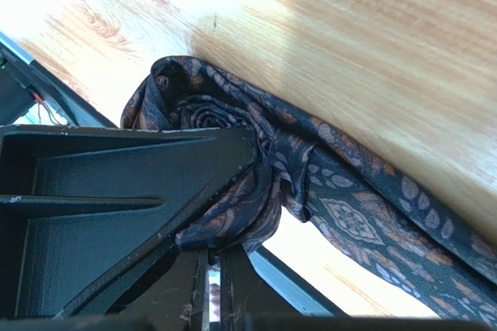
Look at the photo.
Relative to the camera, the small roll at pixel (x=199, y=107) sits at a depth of fourteen centimetres.
